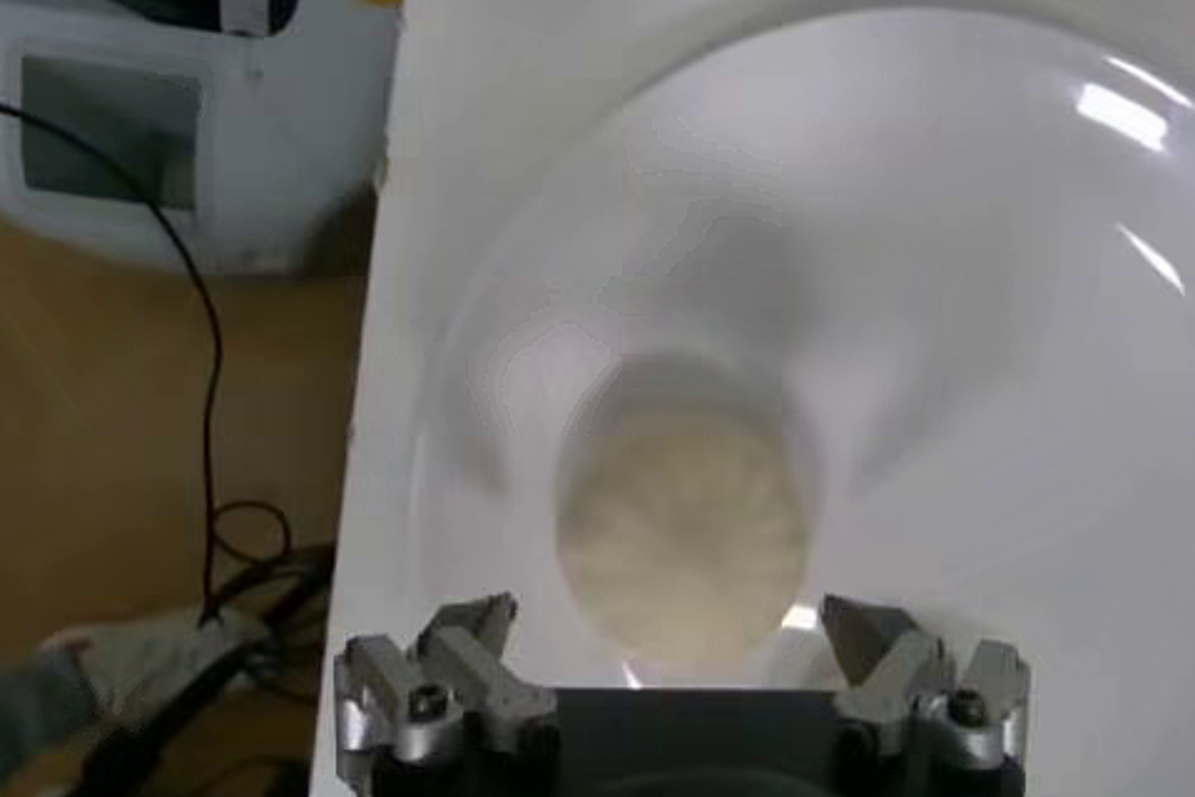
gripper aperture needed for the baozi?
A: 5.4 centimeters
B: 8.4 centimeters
B

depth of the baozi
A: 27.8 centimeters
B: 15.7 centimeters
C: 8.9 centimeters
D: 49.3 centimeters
A

